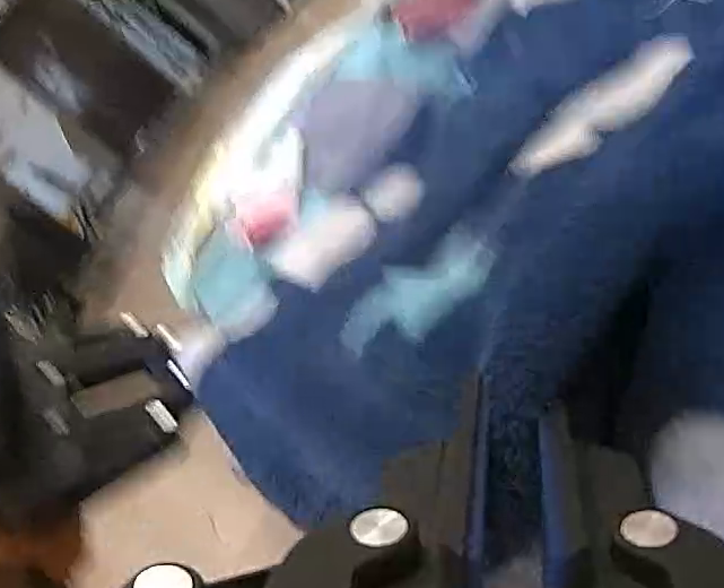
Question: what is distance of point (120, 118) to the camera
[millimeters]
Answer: around 4659 mm

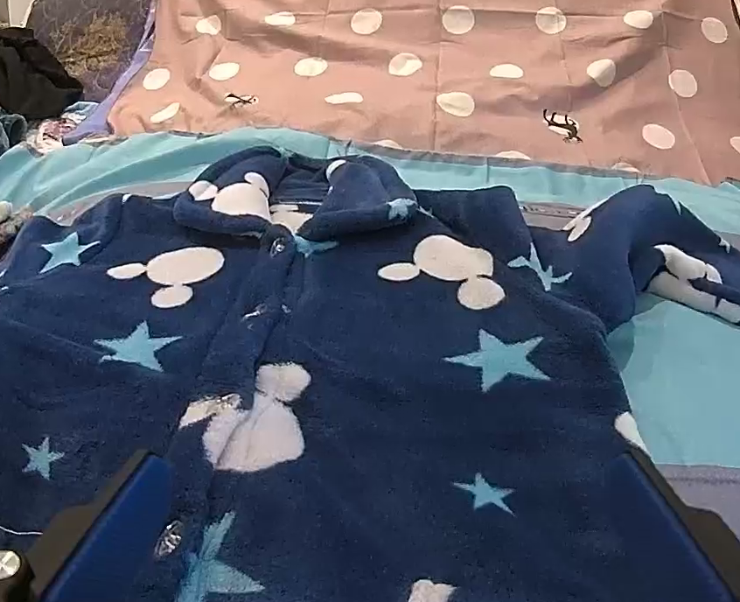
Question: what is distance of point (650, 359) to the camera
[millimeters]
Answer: around 300 mm

